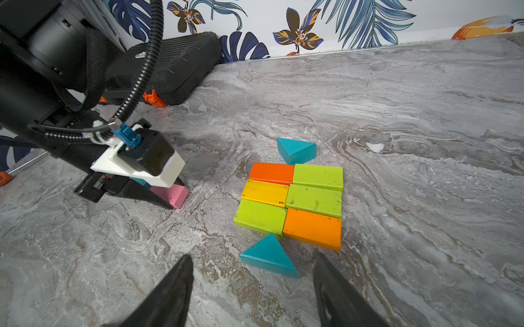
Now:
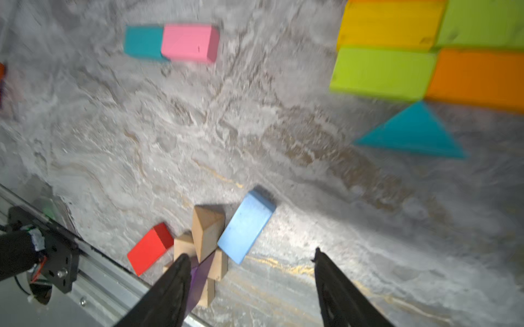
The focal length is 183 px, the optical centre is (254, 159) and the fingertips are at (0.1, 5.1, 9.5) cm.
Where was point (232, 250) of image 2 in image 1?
out of view
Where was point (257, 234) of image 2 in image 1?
out of view
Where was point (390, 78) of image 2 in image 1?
[265, 219]
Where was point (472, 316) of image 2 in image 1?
out of view
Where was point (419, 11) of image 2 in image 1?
[278, 188]
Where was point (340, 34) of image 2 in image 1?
[243, 192]
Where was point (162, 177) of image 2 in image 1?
[85, 289]
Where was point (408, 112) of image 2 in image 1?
[266, 237]
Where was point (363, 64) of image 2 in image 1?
[252, 210]
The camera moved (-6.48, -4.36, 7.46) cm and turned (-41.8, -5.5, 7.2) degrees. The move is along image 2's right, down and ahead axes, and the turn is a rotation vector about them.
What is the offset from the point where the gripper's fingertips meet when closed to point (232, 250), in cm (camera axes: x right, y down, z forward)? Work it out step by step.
In image 1: out of view, so can't triangulate
Depth: about 17.6 cm
Right of the camera: about -2.0 cm
Down from the camera: about 8.1 cm
Offset = (right, down, depth) - fingertips = (-2.0, 8.1, 17.6) - (0.1, 5.1, 9.5) = (-2.1, 3.0, 8.1) cm
Would the fingertips close on that exact spot? no
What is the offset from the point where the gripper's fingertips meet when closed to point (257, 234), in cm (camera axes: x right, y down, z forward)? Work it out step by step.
In image 1: out of view, so can't triangulate
Depth: about 16.9 cm
Right of the camera: about 0.3 cm
Down from the camera: about 6.4 cm
Offset = (right, down, depth) - fingertips = (0.3, 6.4, 16.9) - (0.1, 5.1, 9.5) = (0.2, 1.3, 7.4) cm
Would the fingertips close on that exact spot? no
